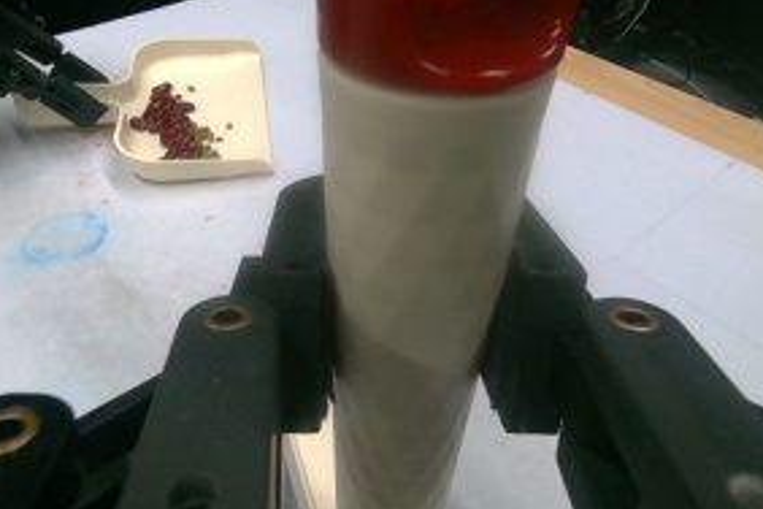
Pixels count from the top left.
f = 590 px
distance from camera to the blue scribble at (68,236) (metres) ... 0.353
